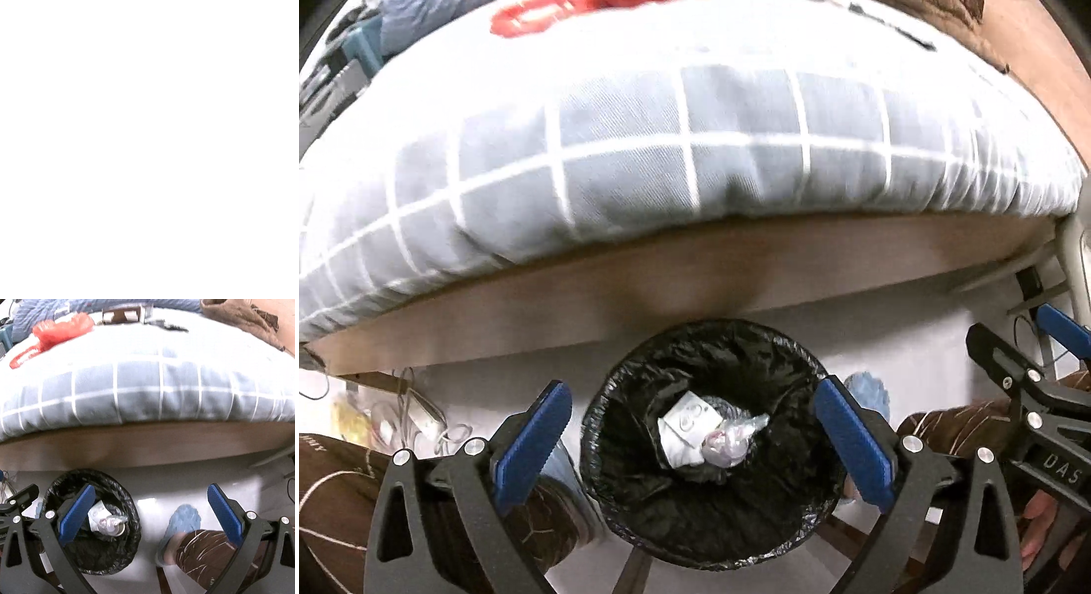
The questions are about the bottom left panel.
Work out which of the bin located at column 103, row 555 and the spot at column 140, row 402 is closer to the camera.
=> The spot at column 140, row 402.
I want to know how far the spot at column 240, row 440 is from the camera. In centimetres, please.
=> 27.4 centimetres.
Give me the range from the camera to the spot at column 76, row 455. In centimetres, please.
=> 26.6 centimetres.
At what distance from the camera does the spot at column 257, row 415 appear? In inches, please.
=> 6.4 inches.
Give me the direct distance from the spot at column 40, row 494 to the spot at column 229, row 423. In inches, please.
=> 31.9 inches.
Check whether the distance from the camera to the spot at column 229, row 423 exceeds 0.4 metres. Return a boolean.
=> False
